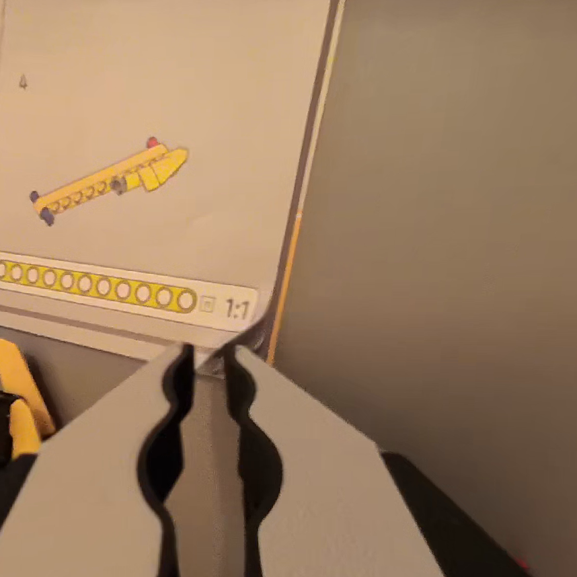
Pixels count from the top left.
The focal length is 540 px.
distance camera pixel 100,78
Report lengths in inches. I'd say 7.4 in.
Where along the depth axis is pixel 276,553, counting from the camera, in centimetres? Close to 7.0 cm.
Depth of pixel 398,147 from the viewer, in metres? Pixel 398,147 sits about 0.155 m away.
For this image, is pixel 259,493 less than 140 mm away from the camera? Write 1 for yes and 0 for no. 1
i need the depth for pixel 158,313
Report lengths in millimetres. 170 mm.
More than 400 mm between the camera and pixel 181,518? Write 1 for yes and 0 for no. 0
